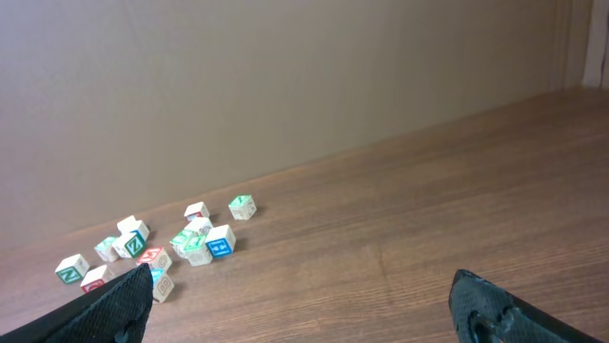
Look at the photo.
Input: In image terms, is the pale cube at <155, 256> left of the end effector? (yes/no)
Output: Yes.
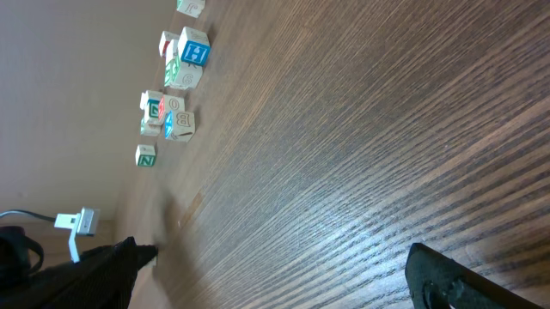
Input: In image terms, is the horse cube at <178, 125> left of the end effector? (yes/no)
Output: Yes.
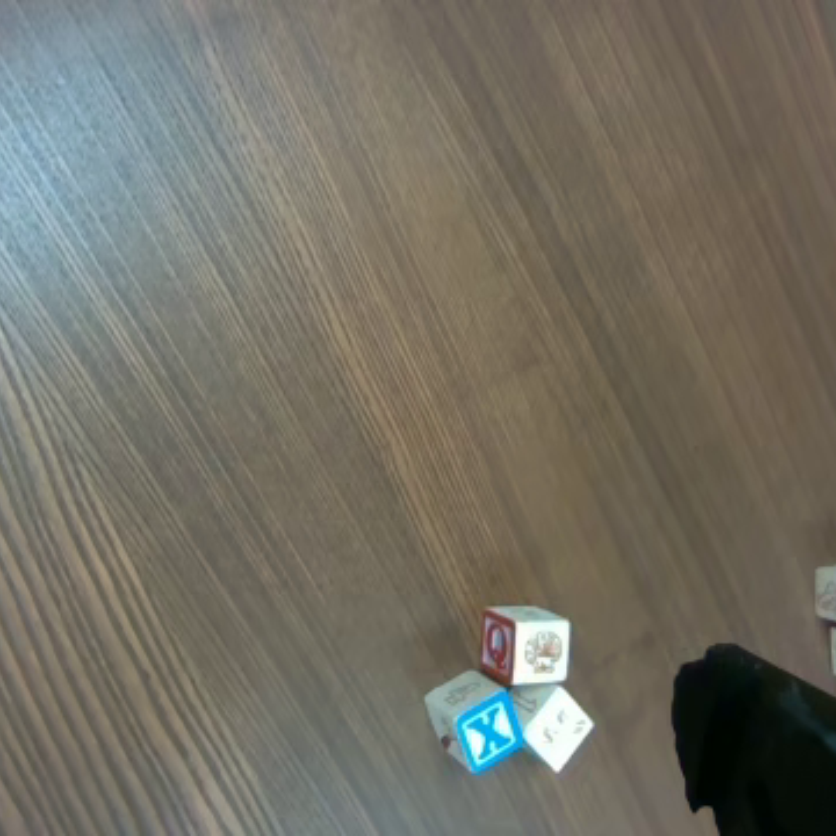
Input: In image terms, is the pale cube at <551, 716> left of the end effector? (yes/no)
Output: No.
